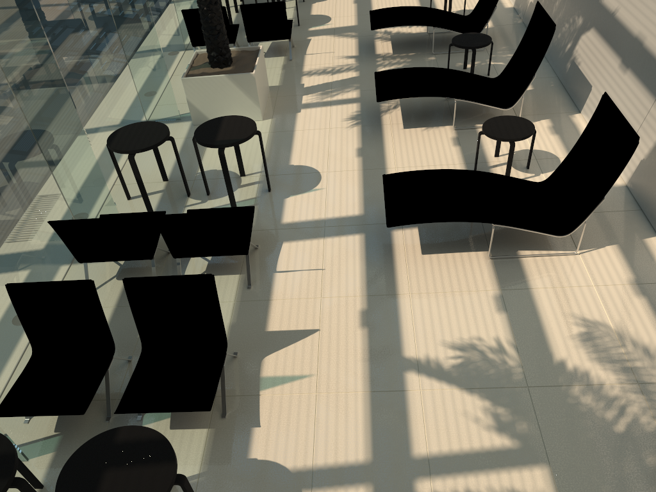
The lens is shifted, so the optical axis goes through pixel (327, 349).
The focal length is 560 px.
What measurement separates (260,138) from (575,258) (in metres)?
3.48

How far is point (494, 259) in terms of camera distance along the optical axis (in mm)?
5389

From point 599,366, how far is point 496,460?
49.6 inches

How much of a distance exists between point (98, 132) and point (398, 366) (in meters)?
4.72

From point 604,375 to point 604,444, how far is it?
2.15 feet

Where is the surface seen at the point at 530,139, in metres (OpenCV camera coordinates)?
(2.50, -2.59, 6.88)

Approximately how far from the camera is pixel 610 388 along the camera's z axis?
425cm

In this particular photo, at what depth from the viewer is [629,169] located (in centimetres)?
602

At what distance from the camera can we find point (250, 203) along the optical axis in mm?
6412

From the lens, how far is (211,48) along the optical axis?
7498mm

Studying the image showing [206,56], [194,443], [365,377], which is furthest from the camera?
[206,56]

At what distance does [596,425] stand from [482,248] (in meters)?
2.18

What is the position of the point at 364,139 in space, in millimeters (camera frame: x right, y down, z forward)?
(469, -2728, 7235)

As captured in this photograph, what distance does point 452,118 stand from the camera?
24.4 feet

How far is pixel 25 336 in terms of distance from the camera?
16.6 ft

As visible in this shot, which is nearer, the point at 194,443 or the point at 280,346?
the point at 194,443

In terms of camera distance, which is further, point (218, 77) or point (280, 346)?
point (218, 77)

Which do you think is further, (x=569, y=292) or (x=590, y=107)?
(x=590, y=107)

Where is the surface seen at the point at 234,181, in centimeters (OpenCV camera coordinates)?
(-113, -204, 677)

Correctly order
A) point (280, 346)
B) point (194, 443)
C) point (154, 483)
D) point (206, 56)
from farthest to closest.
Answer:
point (206, 56) → point (280, 346) → point (194, 443) → point (154, 483)

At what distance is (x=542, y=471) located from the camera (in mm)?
3823

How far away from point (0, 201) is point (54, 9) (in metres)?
2.42

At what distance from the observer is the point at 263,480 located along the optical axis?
156 inches
